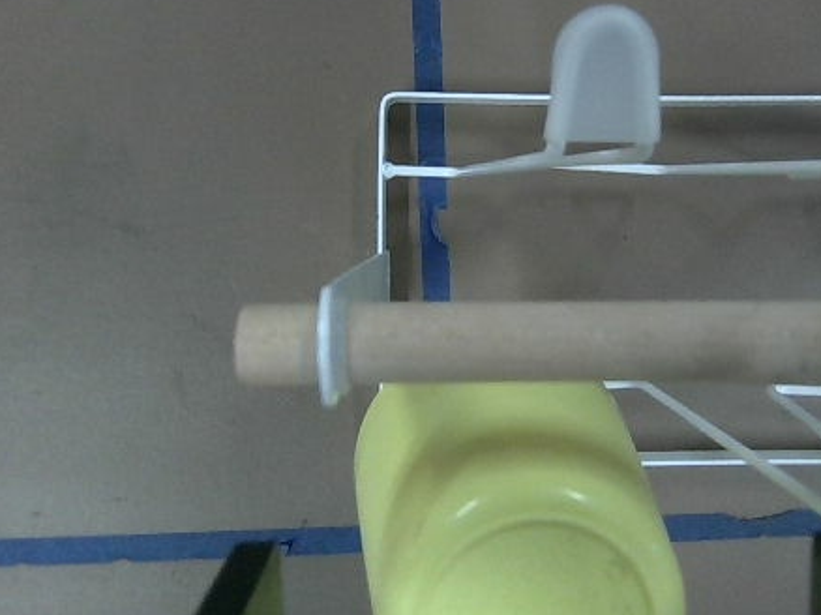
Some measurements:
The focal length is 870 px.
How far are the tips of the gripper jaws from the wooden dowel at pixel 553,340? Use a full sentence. The straight-line distance between the gripper tips and the wooden dowel at pixel 553,340 is 4.5 centimetres.
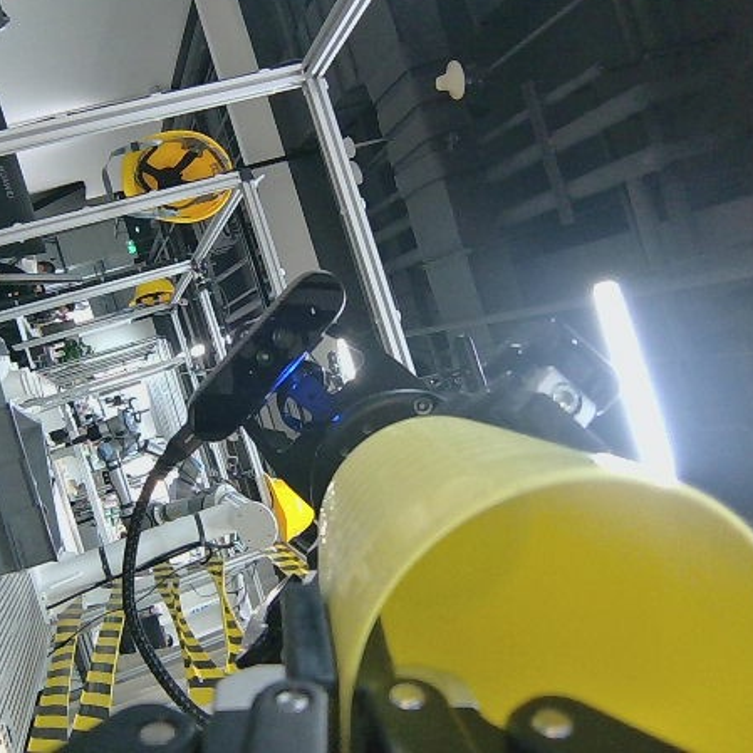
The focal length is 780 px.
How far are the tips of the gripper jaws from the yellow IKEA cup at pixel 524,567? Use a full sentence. The straight-line distance between the gripper tips and the yellow IKEA cup at pixel 524,567 is 5.0 centimetres.
